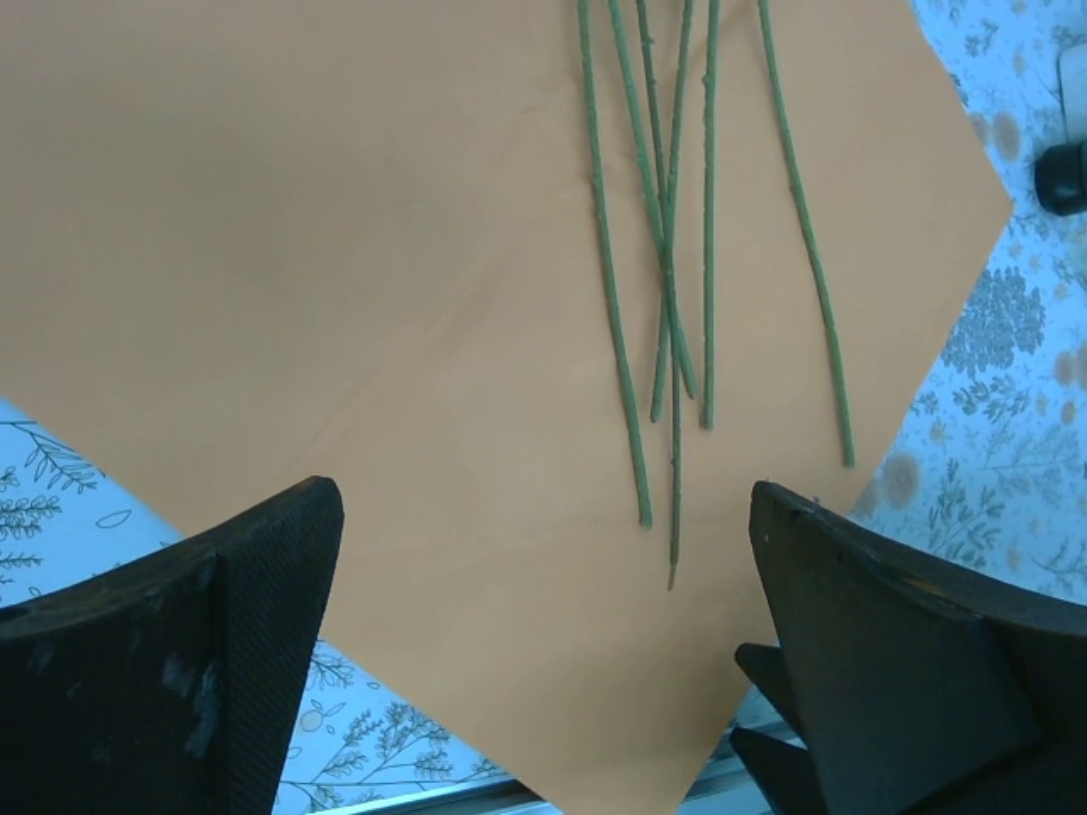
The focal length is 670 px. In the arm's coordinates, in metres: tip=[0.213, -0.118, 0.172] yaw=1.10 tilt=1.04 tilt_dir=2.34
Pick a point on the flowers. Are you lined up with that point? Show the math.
Flowers: pixel (666, 289)
Going straight down, the gripper lands at: (366, 478)
Offset right in the picture ≈ 0.158 m
Offset up in the picture ≈ 0.102 m
Picture right, in the arm's axes = (cos(yaw), sin(yaw)) = (cos(1.10), sin(1.10)) = (0.454, 0.891)
Picture up, in the arm's axes = (-sin(yaw), cos(yaw)) = (-0.891, 0.454)
Move = offset right × picture right + offset up × picture up = 0.158 × (0.454, 0.891) + 0.102 × (-0.891, 0.454) = (-0.019, 0.187) m
Target = tip + move = (0.213, -0.118) + (-0.019, 0.187) = (0.194, 0.069) m
Distance to move = √((-0.019)² + 0.187²) = 0.188 m
Lined up (within 0.02 m)? 0.188 ≥ 0.02, so no
